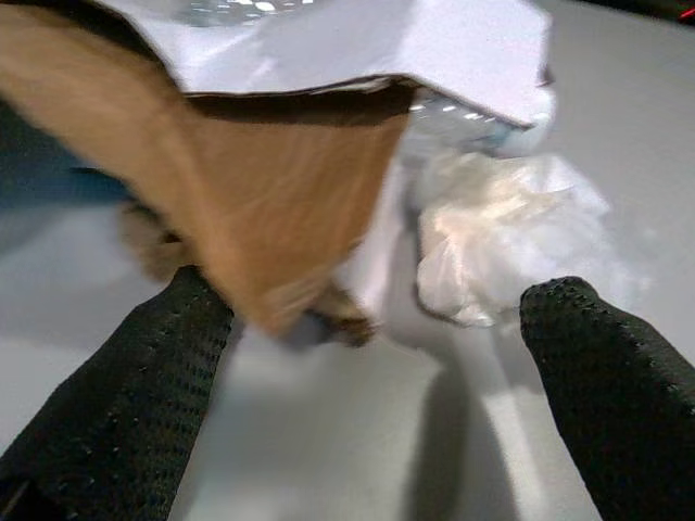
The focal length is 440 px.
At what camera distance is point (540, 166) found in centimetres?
14.5

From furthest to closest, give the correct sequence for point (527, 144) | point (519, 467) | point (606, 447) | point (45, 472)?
point (527, 144), point (519, 467), point (606, 447), point (45, 472)

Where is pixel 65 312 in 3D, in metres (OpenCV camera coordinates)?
(-0.064, 0.013, 0.100)

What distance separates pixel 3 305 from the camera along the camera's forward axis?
9.7 centimetres

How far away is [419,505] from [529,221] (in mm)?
79

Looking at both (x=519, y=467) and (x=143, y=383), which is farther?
(x=519, y=467)

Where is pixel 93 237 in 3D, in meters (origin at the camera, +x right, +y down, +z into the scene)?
(-0.067, -0.005, 0.115)

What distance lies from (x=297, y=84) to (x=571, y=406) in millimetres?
86

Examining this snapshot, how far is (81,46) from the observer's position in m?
0.094

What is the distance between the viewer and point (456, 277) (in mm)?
117

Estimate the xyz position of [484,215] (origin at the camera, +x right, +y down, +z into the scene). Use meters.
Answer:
(0.039, -0.011, 0.124)

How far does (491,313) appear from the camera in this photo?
0.121 metres

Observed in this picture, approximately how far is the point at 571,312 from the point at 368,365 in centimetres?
4.9

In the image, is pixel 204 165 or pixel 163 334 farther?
pixel 204 165

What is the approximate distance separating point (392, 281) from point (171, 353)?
0.259ft

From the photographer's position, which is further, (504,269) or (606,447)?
(504,269)

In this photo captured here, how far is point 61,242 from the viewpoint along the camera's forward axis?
0.112 metres

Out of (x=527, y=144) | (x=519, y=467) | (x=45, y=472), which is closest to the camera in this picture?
(x=45, y=472)

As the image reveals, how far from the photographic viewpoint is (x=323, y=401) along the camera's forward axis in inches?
4.03

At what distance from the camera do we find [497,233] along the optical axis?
11.8 centimetres

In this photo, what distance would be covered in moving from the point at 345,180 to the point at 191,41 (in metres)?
0.057

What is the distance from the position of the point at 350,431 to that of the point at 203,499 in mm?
33

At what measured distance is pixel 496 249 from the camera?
11.5cm
